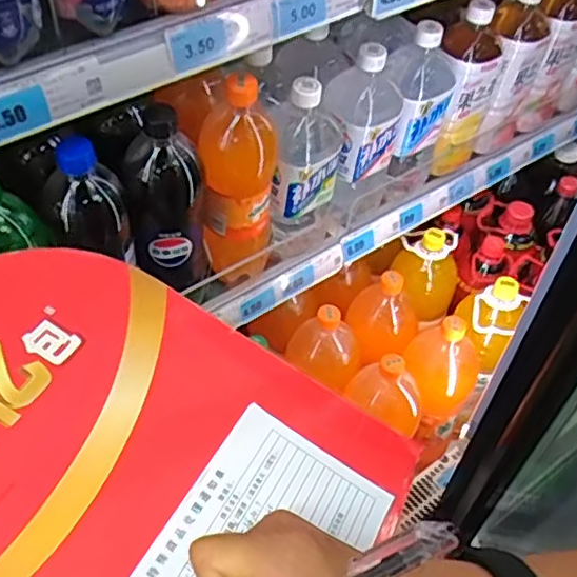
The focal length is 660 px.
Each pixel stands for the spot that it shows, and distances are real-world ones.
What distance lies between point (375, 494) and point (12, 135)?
0.366 m

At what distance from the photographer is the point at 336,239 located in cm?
88.7

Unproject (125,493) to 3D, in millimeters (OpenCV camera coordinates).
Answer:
(-83, 105, 329)

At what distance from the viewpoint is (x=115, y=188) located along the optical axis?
595mm

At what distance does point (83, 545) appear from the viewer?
0.304 m

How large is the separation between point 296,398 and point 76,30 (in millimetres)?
326

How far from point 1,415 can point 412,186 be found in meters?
0.755

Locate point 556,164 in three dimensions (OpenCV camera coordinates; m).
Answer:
(0.493, -0.227, 1.251)

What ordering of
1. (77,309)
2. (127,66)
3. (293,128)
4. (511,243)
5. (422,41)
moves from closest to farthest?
(77,309) < (127,66) < (293,128) < (422,41) < (511,243)

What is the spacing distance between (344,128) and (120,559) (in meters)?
0.581

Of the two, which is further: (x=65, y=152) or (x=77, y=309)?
(x=65, y=152)

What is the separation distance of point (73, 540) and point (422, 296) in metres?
0.851

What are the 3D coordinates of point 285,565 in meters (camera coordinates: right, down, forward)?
(-0.001, 0.114, 0.266)

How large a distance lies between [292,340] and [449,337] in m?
0.219

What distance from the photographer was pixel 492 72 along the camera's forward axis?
89.6 centimetres

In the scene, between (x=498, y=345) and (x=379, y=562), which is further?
(x=498, y=345)

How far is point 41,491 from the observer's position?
314mm

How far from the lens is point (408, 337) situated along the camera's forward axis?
97.2 centimetres

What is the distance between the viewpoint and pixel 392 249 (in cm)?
101.7

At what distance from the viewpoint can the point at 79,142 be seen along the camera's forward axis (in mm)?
547

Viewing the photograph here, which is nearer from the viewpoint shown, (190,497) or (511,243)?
(190,497)

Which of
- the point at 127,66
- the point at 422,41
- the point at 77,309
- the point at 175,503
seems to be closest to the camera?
the point at 175,503

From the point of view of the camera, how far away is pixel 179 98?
0.687 meters
